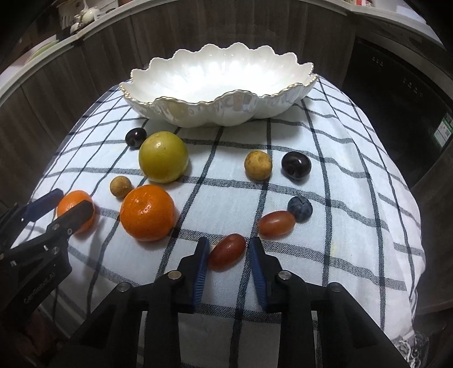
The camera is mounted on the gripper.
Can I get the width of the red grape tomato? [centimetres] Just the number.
1.9
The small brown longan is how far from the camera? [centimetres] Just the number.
14.3
